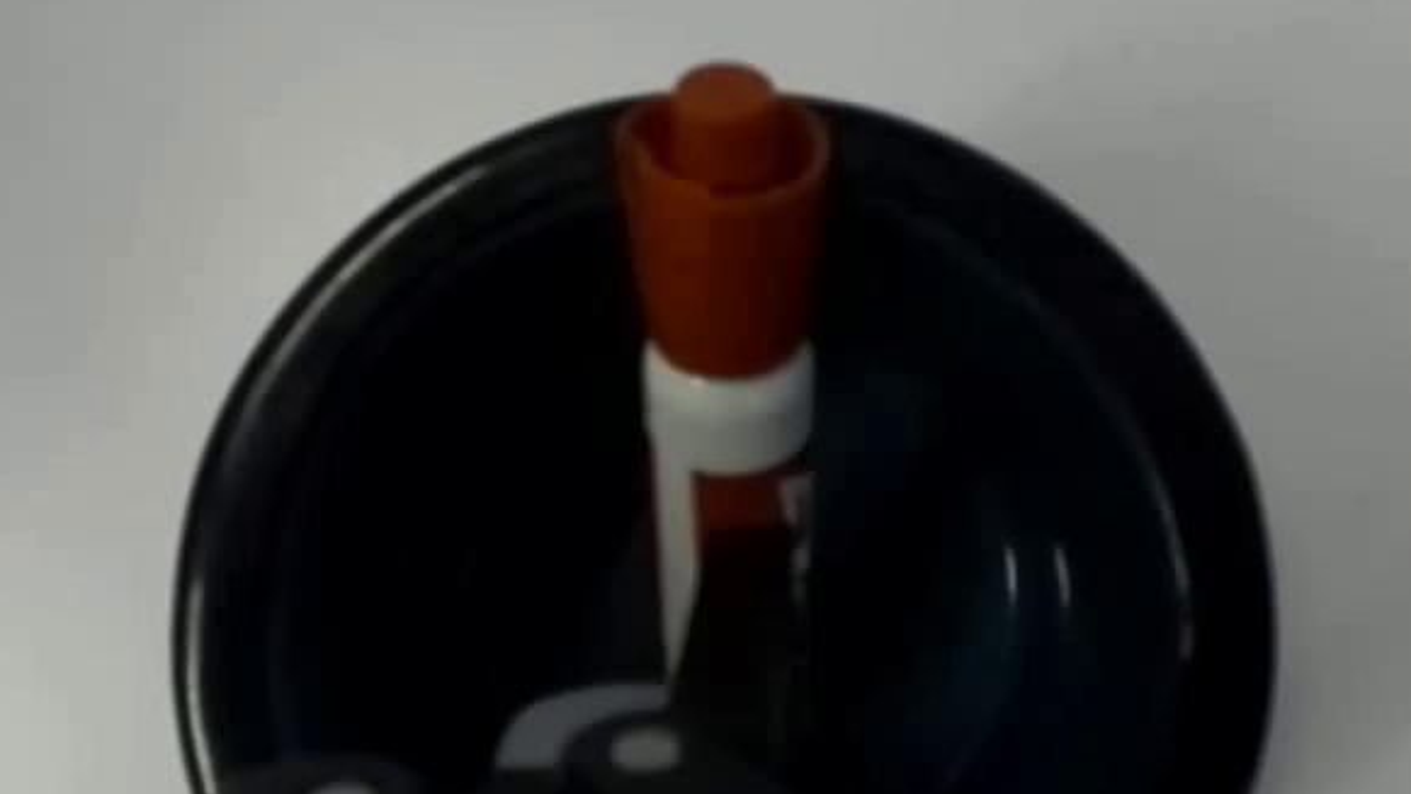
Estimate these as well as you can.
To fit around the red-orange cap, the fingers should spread 1.7 cm.
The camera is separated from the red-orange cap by 15.3 cm.
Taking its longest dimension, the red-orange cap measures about 2.9 cm.
